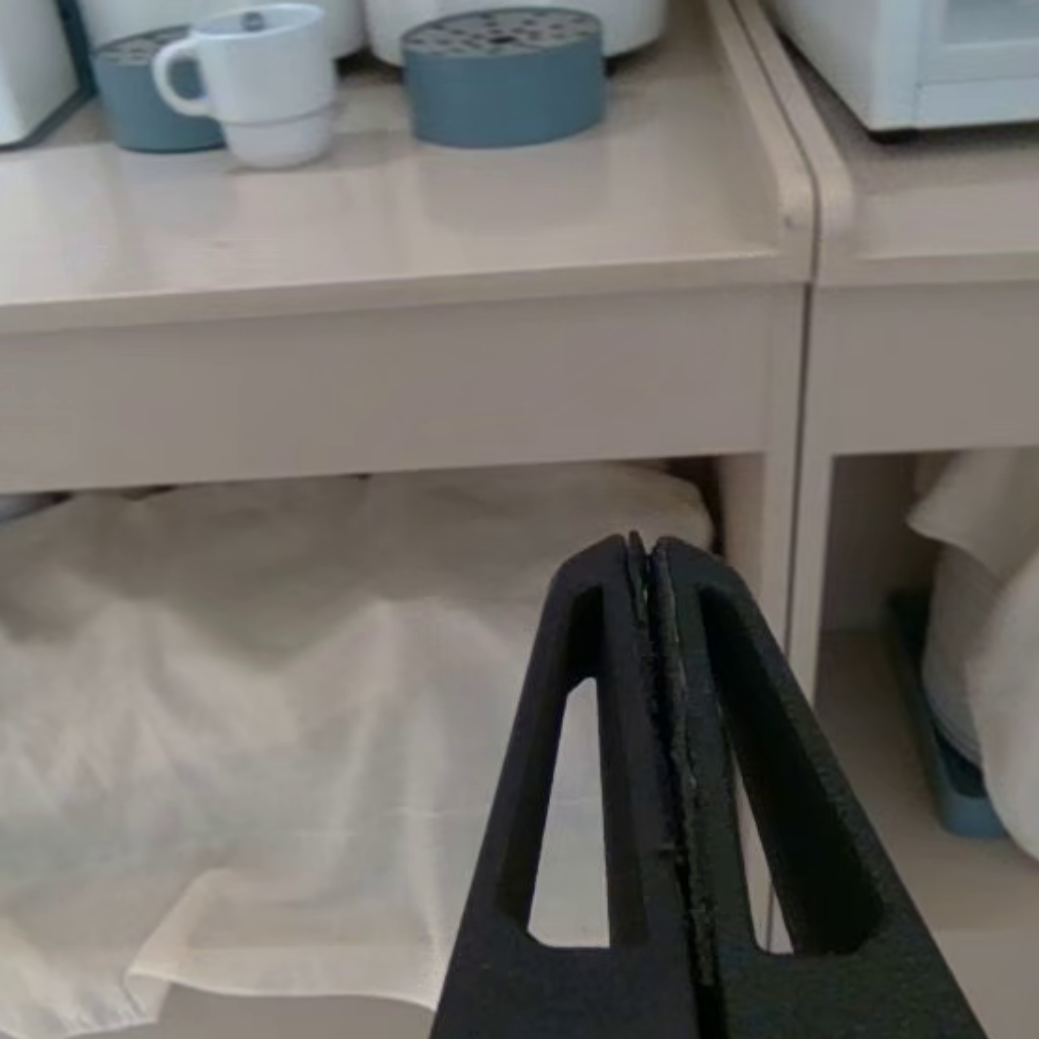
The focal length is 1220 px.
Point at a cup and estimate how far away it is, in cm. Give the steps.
Pixel: (259, 47)
Endpoints: (168, 105), (335, 75)
Size in the image = √((335 - 168)² + (105 - 75)²) = 170 px
Real size ≈ 9.3 cm
Distance = focal length · real size / size in the image = 1220 · 9.3 / 170 = 66.7 cm
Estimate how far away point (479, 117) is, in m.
0.681
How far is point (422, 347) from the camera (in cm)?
56.8
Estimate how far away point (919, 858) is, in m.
0.880
